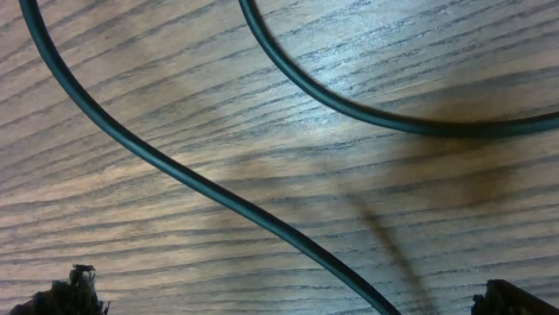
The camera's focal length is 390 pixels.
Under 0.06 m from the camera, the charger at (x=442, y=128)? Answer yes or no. No
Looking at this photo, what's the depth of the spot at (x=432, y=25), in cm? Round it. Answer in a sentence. The distance between the lens and the spot at (x=432, y=25) is 12 cm.
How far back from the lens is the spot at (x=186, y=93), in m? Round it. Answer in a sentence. From the viewpoint of this photo, the spot at (x=186, y=93) is 0.14 m away.
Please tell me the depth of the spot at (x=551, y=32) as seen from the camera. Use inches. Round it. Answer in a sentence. The range from the camera to the spot at (x=551, y=32) is 4 in.
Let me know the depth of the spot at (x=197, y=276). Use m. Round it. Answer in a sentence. From the lens, the spot at (x=197, y=276) is about 0.16 m away.
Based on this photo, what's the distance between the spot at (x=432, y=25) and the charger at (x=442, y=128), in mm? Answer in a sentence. A straight line from the spot at (x=432, y=25) to the charger at (x=442, y=128) would be 32 mm long.
